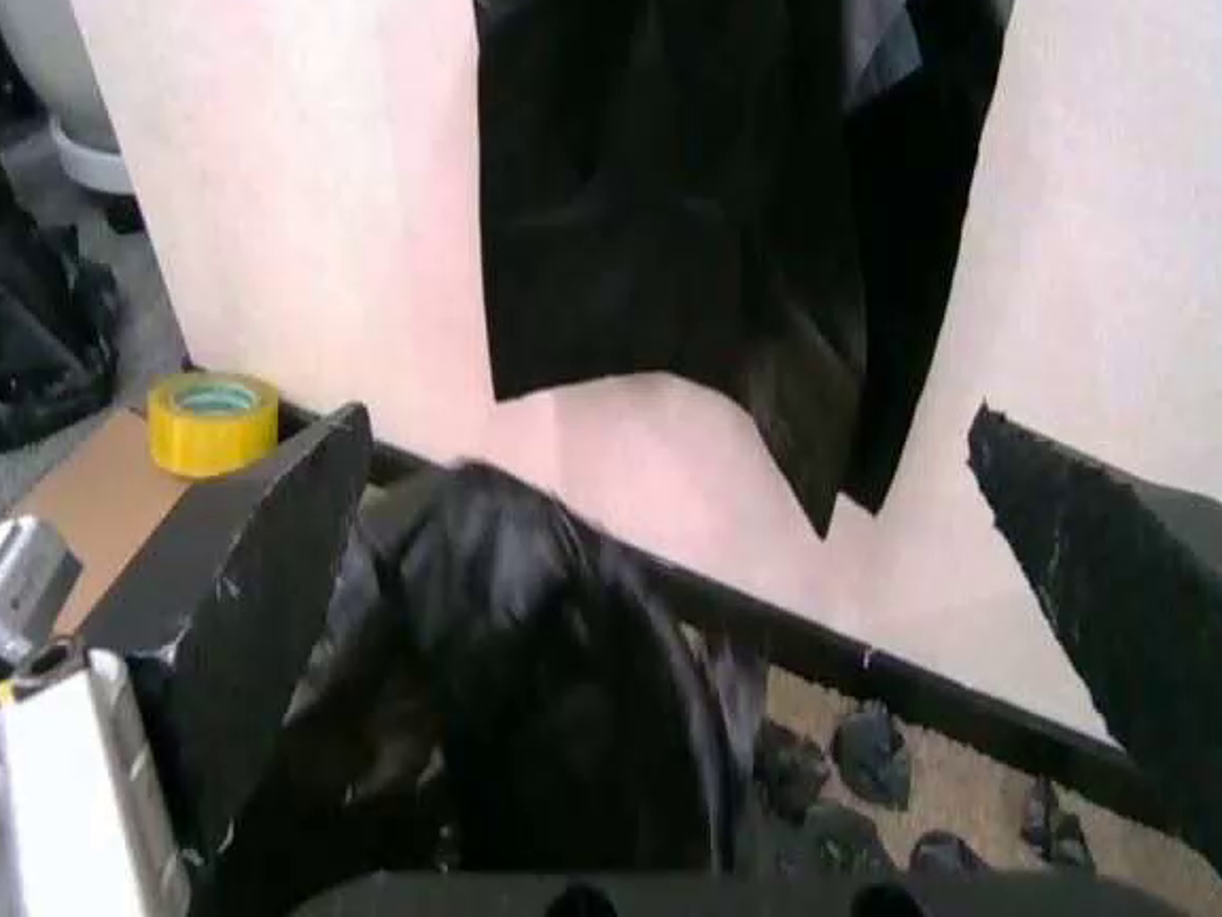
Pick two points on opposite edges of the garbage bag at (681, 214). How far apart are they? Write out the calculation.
Actual span ≈ 26.6 cm
Edge pixels: (482, 214), (964, 214)
Span in the image = 964 - 482 = 482 px
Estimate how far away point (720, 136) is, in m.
0.411
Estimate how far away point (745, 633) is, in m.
0.635
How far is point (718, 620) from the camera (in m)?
0.649
